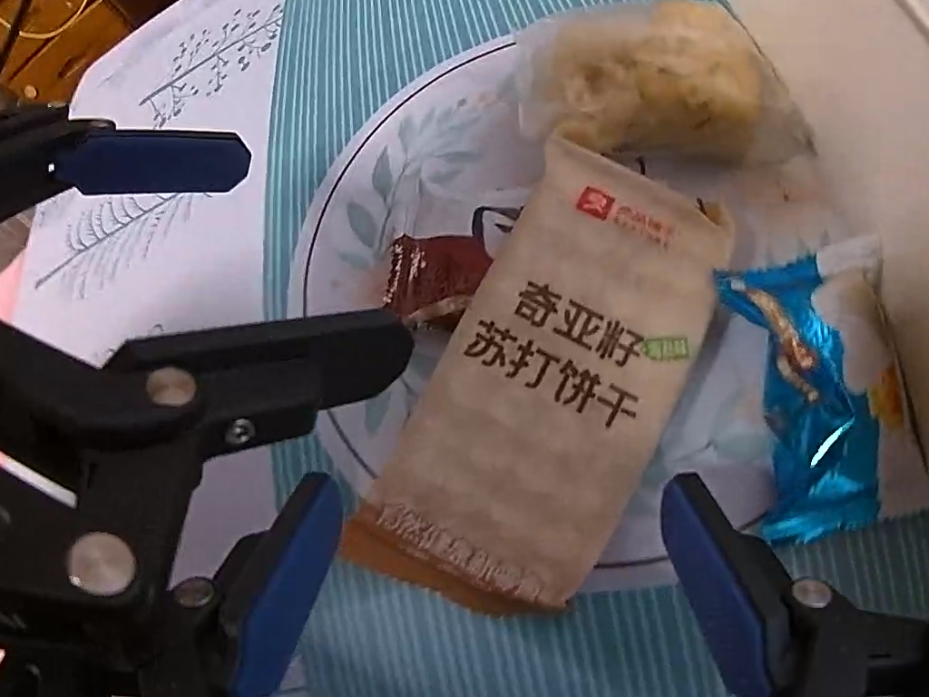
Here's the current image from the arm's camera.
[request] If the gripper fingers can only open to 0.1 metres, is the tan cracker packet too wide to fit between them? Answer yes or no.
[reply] no
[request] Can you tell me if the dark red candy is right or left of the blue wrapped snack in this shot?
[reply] left
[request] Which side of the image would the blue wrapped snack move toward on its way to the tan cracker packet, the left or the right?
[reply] left
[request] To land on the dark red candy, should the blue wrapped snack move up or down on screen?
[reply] up
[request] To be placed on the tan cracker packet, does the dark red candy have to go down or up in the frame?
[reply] down
